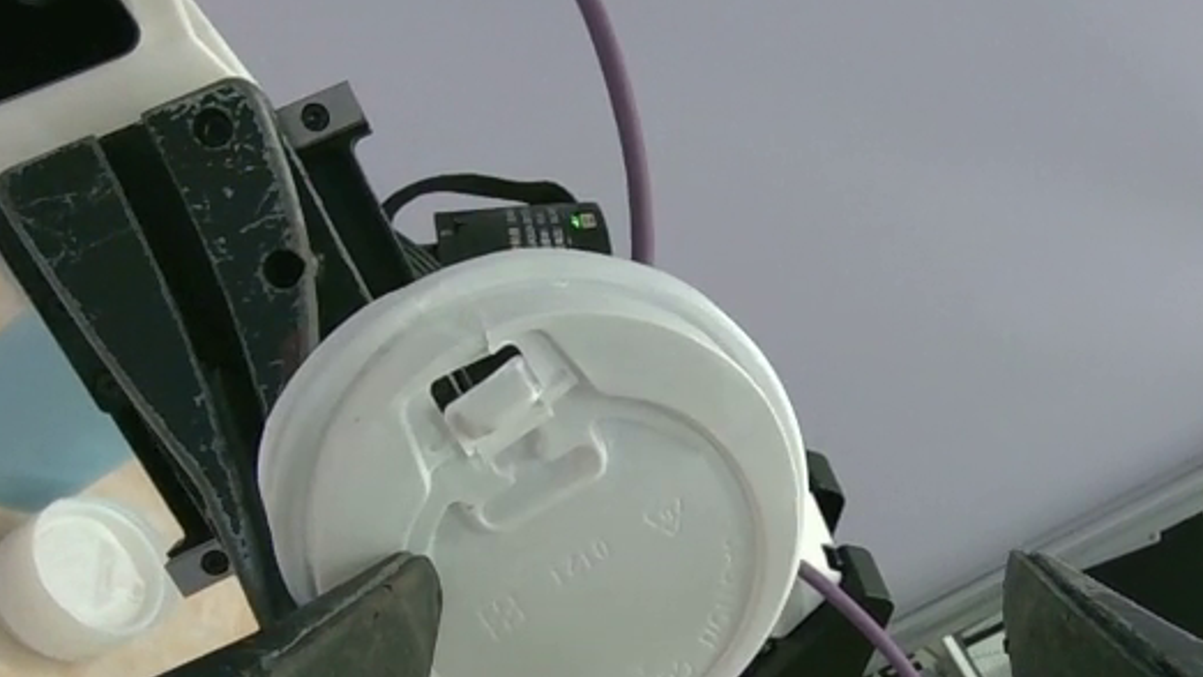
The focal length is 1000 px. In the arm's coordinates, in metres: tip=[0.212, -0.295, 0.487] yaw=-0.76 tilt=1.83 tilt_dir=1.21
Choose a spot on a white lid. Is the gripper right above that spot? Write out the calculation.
White lid: pixel (593, 493)
Spot straight below the gripper: below the picture
Gap right in the picture ≈ -0.021 m
Gap up in the picture ≈ -0.001 m
Picture right, in the arm's axes = (cos(yaw), sin(yaw)) = (cos(-0.76), sin(-0.76)) = (0.725, -0.689)
Picture up, in the arm's axes = (-sin(yaw), cos(yaw)) = (0.689, 0.725)
Move = gap right × picture right + gap up × picture up = -0.021 × (0.725, -0.689) + (-0.001) × (0.689, 0.725) = (-0.016, 0.014) m
Target = tip + move = (0.212, -0.295) + (-0.016, 0.014) = (0.196, -0.281) m
Distance to move = √((-0.016)² + 0.014²) = 0.021 m
Lined up (within 0.02 m)? 0.021 ≥ 0.02, so no
